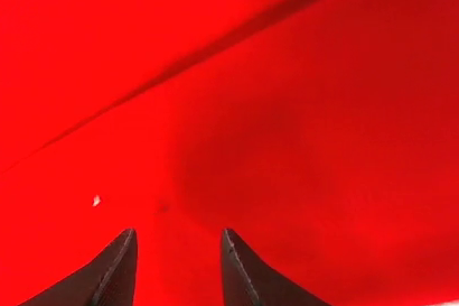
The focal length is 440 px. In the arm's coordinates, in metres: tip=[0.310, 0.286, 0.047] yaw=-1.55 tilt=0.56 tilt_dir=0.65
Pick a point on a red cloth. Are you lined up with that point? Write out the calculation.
Red cloth: at (356, 129)
Going straight down, the gripper lands at: (200, 205)
Gap right in the picture ≈ 0.051 m
Gap up in the picture ≈ 0.038 m
Picture right, in the arm's axes = (cos(yaw), sin(yaw)) = (cos(-1.55), sin(-1.55)) = (0.021, -1.000)
Picture up, in the arm's axes = (-sin(yaw), cos(yaw)) = (1.000, 0.021)
Move = gap right · picture right + gap up · picture up = 0.051 · (0.021, -1.000) + 0.038 · (1.000, 0.021) = (0.039, -0.050) m
Target = tip + move = (0.310, 0.286) + (0.039, -0.050) = (0.349, 0.236) m
Distance to move = √(0.039² + (-0.050)²) = 0.063 m
Lined up (within 0.02 m)? 0.063 ≥ 0.02, so no
